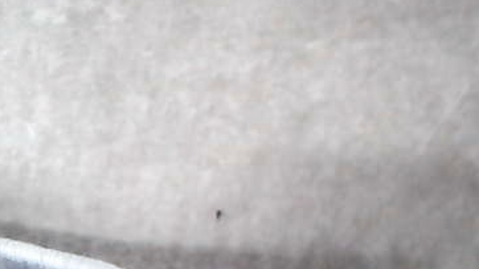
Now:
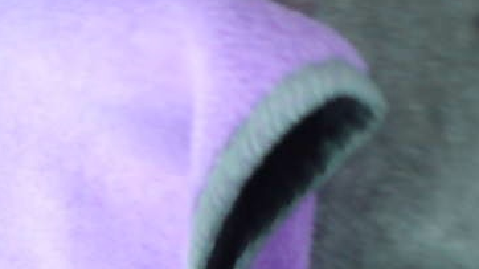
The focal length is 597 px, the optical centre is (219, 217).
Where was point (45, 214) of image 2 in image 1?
out of view
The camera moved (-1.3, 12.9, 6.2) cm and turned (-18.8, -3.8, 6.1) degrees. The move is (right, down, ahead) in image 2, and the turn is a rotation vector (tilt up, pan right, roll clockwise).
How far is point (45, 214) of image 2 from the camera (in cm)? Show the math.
Same point in image 1: out of view, so can't triangulate
Depth by eye ≈ 16.2 cm
